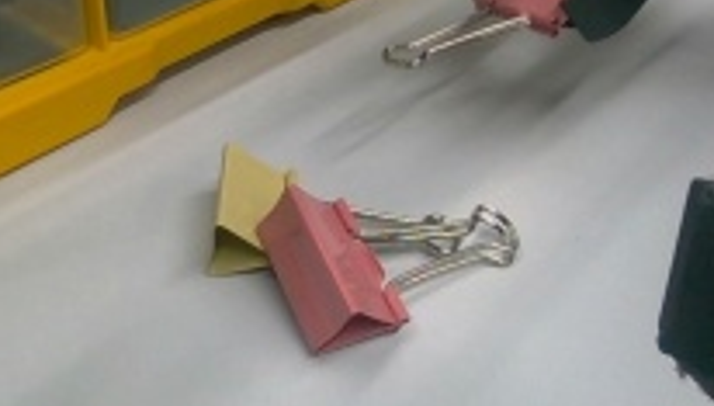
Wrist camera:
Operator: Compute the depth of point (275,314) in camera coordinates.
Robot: About 21.6 cm.
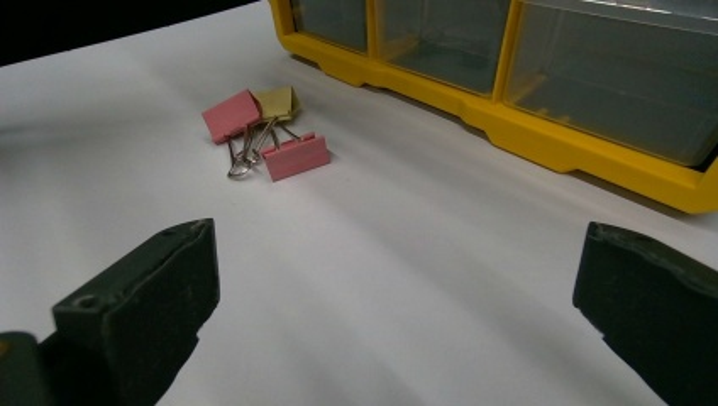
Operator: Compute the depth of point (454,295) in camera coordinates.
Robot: About 17.5 cm.
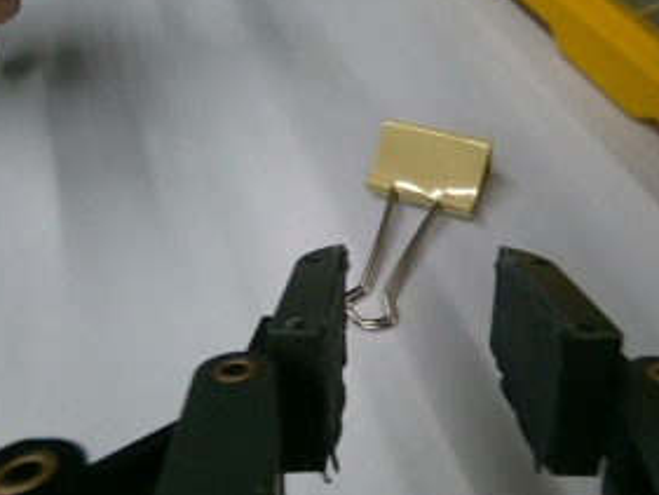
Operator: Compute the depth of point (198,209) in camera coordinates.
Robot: About 21.5 cm.
